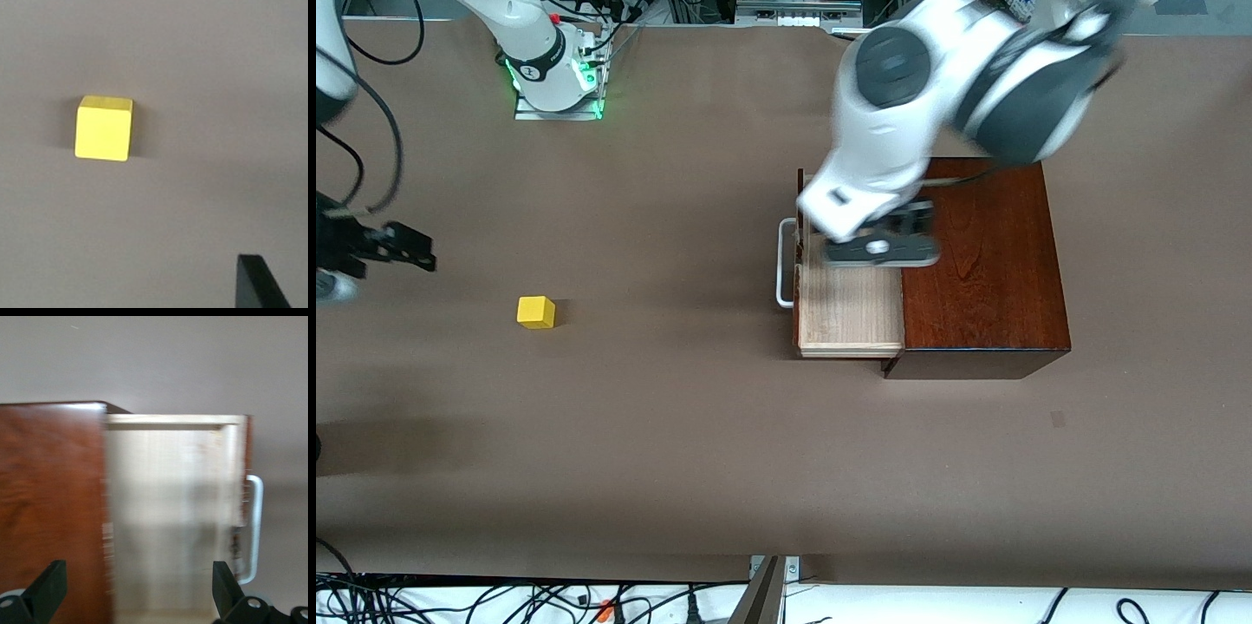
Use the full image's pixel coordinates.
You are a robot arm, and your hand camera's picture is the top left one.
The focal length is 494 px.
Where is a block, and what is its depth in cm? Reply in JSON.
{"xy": [104, 127], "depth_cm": 45.4}
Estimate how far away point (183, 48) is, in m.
0.489
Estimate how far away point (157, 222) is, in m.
0.529
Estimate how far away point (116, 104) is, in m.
0.475
